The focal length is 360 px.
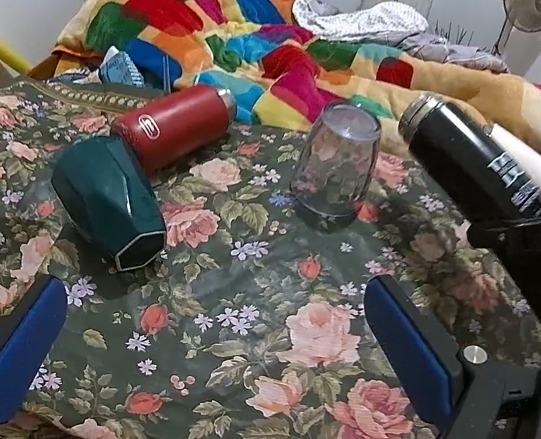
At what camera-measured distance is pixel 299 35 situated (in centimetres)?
80.2

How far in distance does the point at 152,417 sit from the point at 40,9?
5.728ft

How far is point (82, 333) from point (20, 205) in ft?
0.572

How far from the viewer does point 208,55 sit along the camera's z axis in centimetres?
65.6

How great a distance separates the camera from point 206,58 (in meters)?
0.649

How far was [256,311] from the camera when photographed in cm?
25.6

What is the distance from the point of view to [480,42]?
182.6cm

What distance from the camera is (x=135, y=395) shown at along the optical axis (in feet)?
0.655

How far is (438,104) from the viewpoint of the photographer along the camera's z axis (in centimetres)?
26.2

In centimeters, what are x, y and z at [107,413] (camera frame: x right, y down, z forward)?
(-9.7, 12.8, 18.6)

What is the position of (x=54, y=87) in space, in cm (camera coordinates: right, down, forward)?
(-41.1, -24.9, 56.1)

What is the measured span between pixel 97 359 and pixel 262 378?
11.2 centimetres

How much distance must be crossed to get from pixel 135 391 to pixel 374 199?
273 mm

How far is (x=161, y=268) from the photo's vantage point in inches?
10.44

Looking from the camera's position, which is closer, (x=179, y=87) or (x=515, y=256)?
(x=515, y=256)

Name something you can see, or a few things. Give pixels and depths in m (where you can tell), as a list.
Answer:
- clear glass [337, 163]
- red flask [175, 129]: 0.305 m
- floral cloth [215, 285]: 0.264 m
- colourful quilt [244, 36]: 0.813 m
- dark green faceted cup [111, 204]: 0.224 m

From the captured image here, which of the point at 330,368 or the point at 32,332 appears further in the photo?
the point at 330,368

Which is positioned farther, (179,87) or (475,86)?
(475,86)
